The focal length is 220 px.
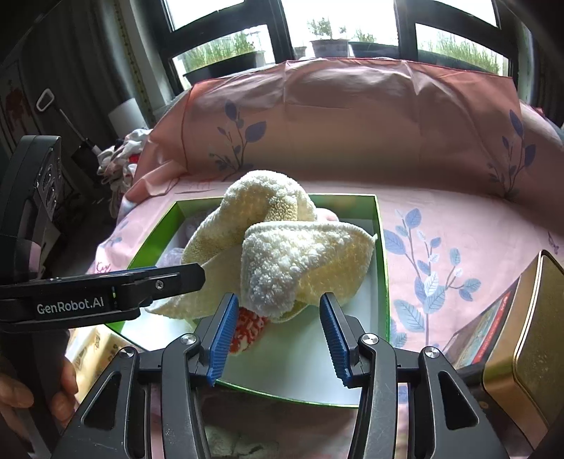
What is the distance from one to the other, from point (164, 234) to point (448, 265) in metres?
0.376

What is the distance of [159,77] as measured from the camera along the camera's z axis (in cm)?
80.9

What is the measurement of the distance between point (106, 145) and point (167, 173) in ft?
3.815

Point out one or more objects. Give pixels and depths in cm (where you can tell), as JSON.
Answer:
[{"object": "pink sheet", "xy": [353, 124], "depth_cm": 32.6}, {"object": "gold tin", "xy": [522, 339]}, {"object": "towel", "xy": [282, 254], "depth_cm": 11.2}, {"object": "box", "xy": [382, 268], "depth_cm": 15.9}]

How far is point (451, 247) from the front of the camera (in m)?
0.223

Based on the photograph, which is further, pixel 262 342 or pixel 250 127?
pixel 250 127

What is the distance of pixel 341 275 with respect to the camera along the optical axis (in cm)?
13.9

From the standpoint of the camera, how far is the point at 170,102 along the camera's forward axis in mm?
919

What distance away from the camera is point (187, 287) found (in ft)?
0.421

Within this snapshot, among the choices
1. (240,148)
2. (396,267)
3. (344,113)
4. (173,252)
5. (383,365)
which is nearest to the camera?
(383,365)

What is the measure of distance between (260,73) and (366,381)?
1.693ft

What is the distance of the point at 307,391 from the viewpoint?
163 mm

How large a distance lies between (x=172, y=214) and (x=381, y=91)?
1.310 ft

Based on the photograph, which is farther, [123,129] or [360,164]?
[123,129]

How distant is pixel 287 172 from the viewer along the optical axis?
405mm

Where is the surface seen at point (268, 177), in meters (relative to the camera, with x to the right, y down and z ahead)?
(-0.007, -0.042, 0.139)

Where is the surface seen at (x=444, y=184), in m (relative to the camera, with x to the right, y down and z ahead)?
(0.294, -0.103, 0.297)

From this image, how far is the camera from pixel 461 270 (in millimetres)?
199
